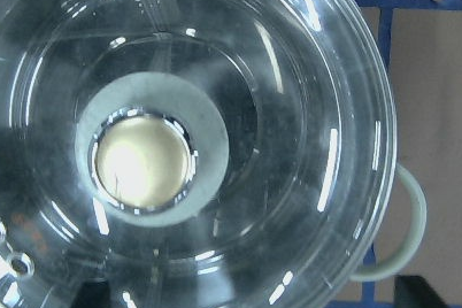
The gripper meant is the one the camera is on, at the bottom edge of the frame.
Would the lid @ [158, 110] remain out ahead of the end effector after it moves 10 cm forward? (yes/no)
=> No
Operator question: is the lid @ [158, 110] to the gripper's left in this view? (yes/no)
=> Yes
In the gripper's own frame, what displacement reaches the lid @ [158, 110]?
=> Left by 3.4 cm, then up by 5.0 cm, then forward by 6.4 cm
